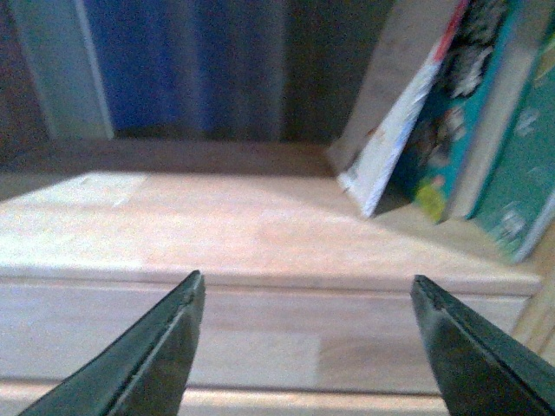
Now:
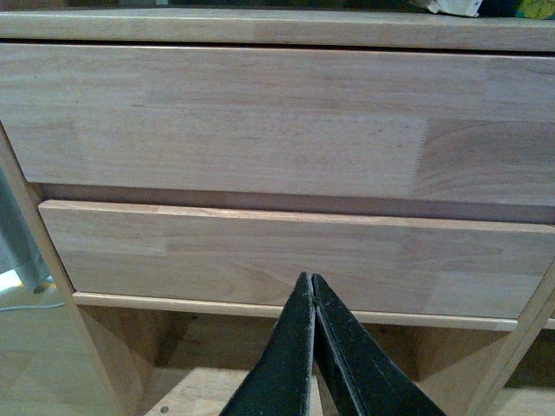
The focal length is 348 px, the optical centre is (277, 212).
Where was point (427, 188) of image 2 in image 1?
[328, 381]
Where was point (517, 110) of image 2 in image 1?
[400, 330]
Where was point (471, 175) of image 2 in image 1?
[367, 372]
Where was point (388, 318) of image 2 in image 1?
out of view
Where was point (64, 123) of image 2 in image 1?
out of view
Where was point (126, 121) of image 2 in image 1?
[24, 335]
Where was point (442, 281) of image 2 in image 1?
out of view
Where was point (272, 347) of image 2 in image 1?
on the gripper
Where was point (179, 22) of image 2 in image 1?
[66, 268]
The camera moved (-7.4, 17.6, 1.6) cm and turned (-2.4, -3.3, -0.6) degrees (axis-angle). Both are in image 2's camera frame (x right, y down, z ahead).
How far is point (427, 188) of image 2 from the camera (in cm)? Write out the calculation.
Same point in image 1: (328, 381)
Lens distortion: small
Corrected for the turn = (328, 381) rotated by (2.4, 3.3, 0.6) degrees = (346, 366)
Disparity in y = 366 - 188 = 178 px
Pixels from centre = 366 - 212 = 154 px
Depth = (focal length * move down - pixels from centre * move ahead) / disparity = (348 * 17.6 - 154 * 1.6) / 178 = (6124.8 - 246.4) / 178 = 5878.4 / 178 = 33.0 cm
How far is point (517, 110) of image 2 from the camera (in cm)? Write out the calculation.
Same point in image 1: (400, 330)
Lens distortion: small
Corrected for the turn = (400, 330) rotated by (2.4, 3.3, 0.6) degrees = (420, 318)
Disparity in y = 318 - 110 = 208 px
Pixels from centre = 318 - 212 = 106 px
Depth = (focal length * move down - pixels from centre * move ahead) / disparity = (348 * 17.6 - 106 * 1.6) / 208 = (6124.8 - 169.6) / 208 = 5955.2 / 208 = 28.6 cm
